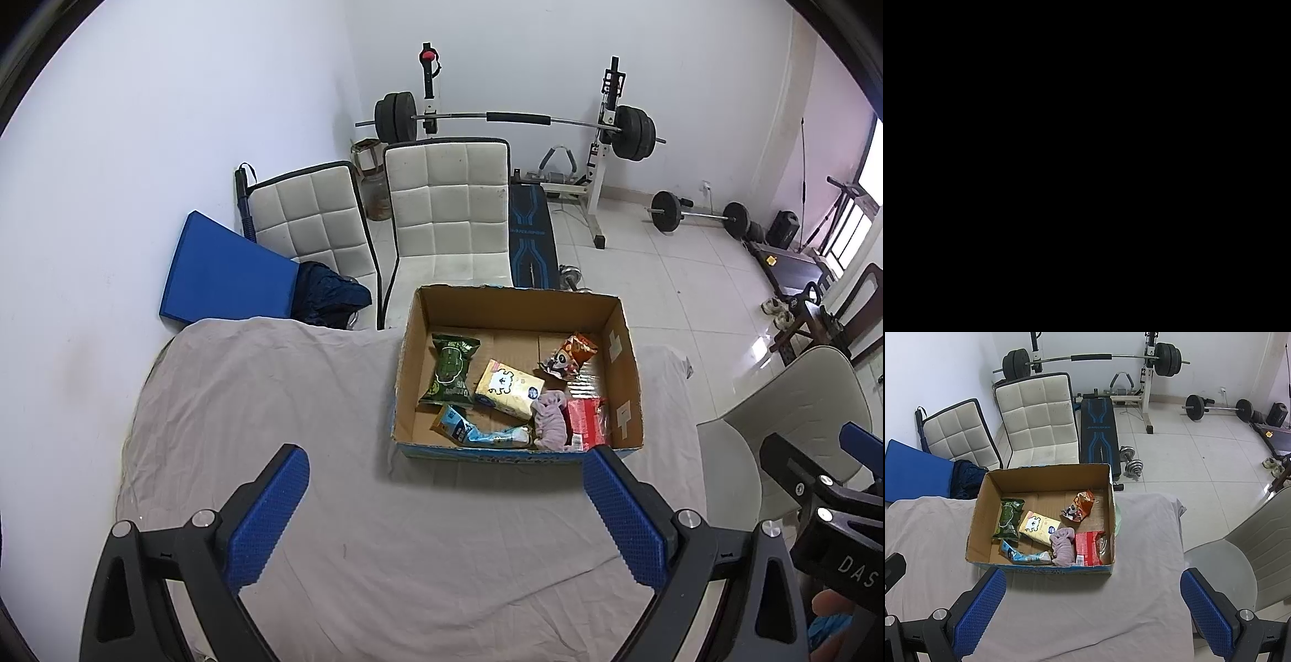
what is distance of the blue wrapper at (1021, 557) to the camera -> About 48.6 cm
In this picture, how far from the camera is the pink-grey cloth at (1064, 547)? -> About 47.5 cm
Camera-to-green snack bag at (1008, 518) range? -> About 52.7 cm
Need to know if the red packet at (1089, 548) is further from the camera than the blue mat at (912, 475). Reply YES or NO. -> NO
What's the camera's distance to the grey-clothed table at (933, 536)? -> About 55.8 cm
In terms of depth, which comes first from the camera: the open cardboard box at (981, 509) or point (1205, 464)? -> The open cardboard box at (981, 509)
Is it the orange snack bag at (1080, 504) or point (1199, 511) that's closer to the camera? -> The orange snack bag at (1080, 504)
